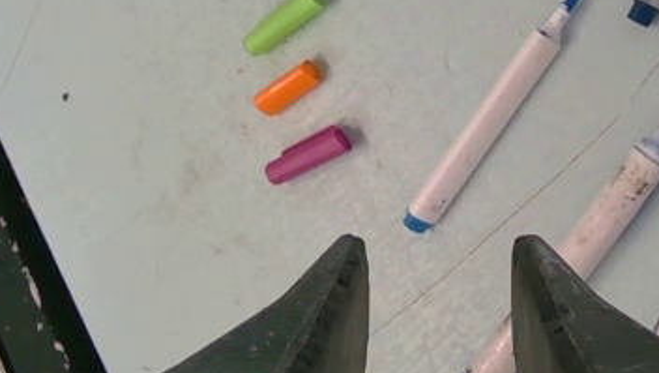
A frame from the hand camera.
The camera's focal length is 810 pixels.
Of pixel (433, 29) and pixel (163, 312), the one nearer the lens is pixel (433, 29).
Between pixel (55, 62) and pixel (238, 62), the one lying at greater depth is pixel (55, 62).
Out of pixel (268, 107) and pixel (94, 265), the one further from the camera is pixel (94, 265).
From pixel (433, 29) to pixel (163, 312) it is 7.7 inches.
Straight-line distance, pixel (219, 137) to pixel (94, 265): 4.2 inches.
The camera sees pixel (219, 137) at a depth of 15.4 inches.
